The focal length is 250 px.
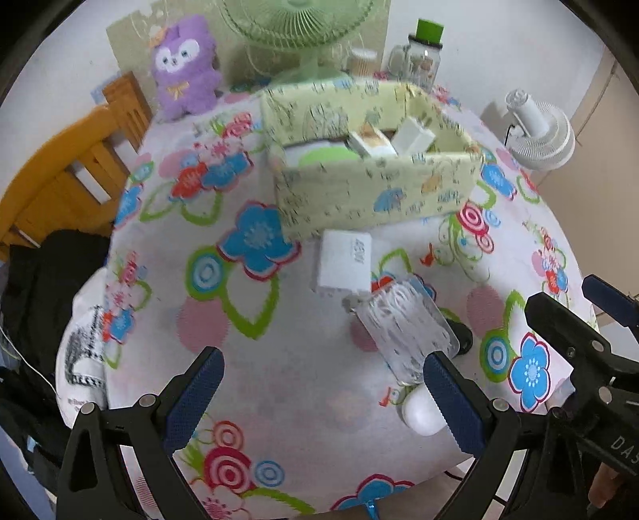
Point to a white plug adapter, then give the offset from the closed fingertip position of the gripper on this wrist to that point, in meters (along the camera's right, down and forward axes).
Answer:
(413, 136), offset (0.103, -0.194, 0.096)

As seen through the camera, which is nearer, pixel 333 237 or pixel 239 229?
pixel 333 237

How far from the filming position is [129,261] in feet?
0.756

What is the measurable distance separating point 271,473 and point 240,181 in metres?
0.314

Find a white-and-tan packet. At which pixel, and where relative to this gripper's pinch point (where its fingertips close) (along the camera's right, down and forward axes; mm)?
[374,142], offset (63, -201, 131)

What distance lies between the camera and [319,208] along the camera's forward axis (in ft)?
0.634

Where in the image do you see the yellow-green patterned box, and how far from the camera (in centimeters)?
[376,196], 19.3 centimeters

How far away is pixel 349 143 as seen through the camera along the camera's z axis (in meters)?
0.279

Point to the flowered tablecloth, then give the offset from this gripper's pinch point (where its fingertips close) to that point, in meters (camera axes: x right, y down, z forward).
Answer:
[256, 360], offset (-0.057, 0.036, 0.069)

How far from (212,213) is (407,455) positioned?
1.047 ft

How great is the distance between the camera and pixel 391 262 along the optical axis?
0.236m

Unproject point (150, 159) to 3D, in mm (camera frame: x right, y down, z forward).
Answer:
(-288, -200, 300)

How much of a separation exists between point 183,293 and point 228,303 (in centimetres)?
5.3

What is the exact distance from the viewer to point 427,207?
22.6 centimetres

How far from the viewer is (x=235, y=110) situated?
0.345 meters

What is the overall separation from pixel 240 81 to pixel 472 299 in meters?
0.594

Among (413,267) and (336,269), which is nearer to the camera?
(336,269)

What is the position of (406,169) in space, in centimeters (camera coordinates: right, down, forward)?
(6.5, -8.4, 16.8)

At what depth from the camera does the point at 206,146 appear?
30.5 centimetres

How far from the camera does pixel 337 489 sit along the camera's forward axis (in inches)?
6.11

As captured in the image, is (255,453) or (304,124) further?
(304,124)
